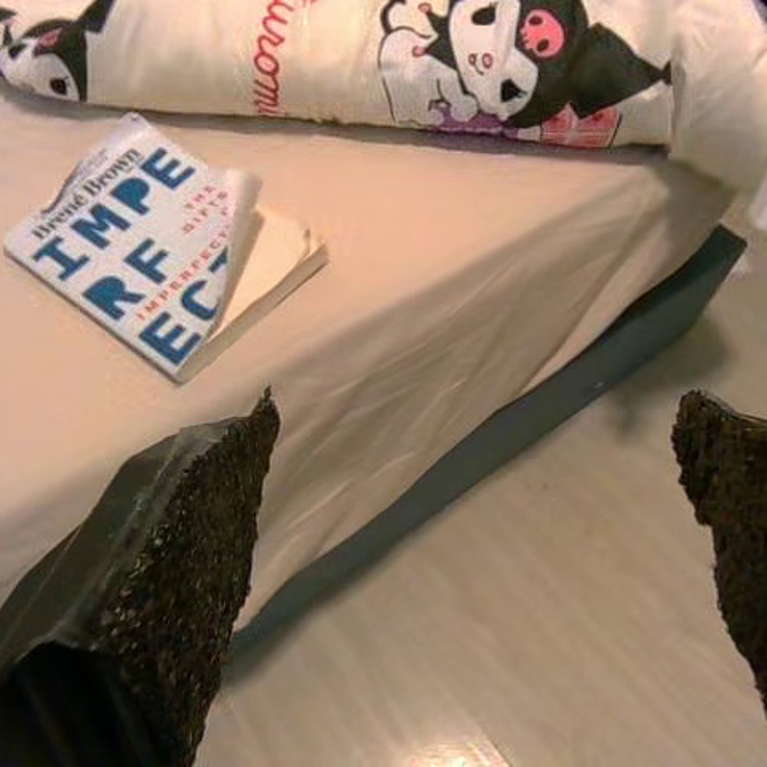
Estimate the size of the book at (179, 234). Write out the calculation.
Physical size ≈ 14.9 cm
Opposite edges: (96, 320), (241, 171)
Apparent size = √((241 − 96)² + (320 − 171)²) = 208 px
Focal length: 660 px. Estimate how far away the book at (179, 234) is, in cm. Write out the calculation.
Distance = focal length × physical size / apparent size = 660 × 14.9 / 208 = 47.3 cm
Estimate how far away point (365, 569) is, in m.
0.806
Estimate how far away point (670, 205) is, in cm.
63.4
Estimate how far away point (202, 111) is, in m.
0.577
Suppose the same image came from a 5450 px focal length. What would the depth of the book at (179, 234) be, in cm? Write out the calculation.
Distance = focal length × physical size / apparent size = 5450 × 14.9 / 208 = 390.4 cm
